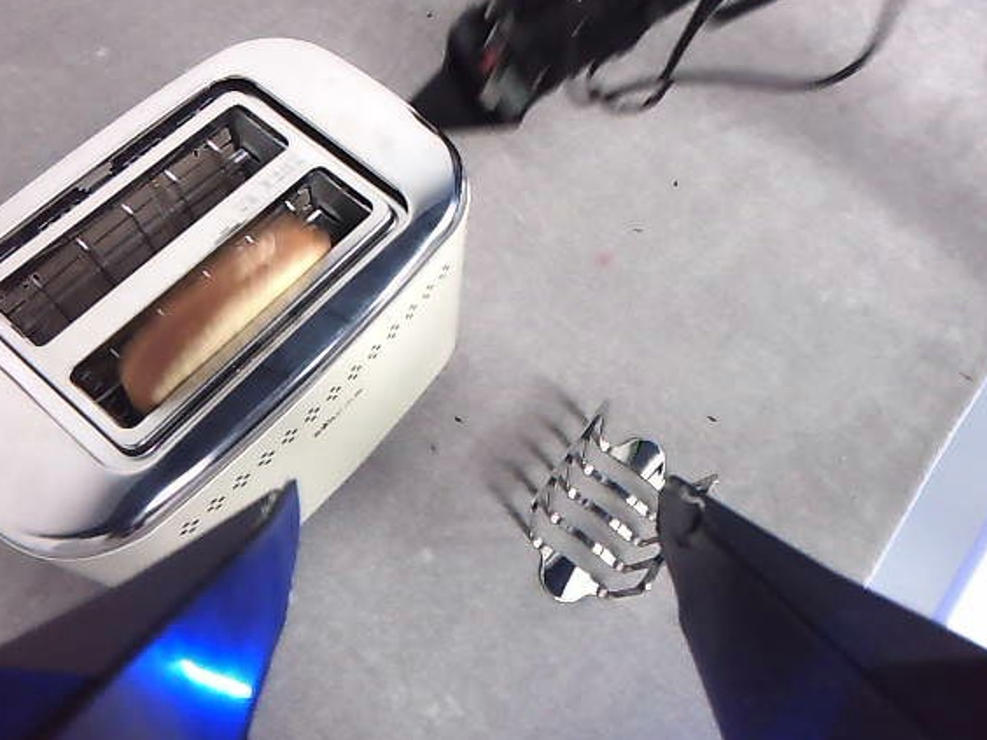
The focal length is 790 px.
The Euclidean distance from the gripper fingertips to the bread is 223 mm.
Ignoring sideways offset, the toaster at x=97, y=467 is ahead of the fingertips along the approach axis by 154 mm.
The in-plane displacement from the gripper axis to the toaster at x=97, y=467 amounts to 147 mm to the left and 79 mm down.
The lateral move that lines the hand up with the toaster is 147 mm to the left.
